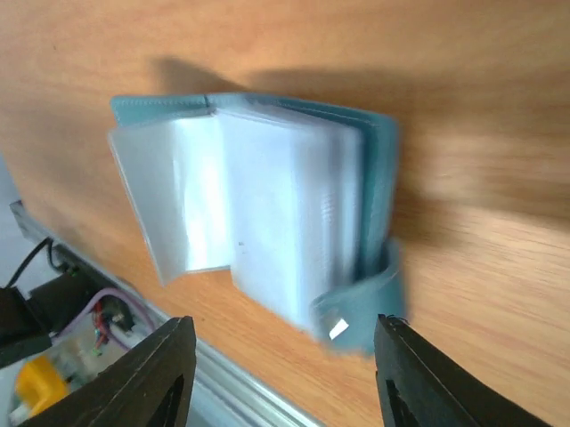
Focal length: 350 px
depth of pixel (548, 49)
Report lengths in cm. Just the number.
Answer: 9.0
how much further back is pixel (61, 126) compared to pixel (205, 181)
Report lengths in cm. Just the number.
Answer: 17.1
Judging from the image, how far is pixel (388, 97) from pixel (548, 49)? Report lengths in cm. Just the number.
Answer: 4.5
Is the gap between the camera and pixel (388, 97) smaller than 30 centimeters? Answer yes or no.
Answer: Yes
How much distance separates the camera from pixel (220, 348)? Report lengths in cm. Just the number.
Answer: 29.7
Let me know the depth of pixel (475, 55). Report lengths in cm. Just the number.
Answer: 10.0
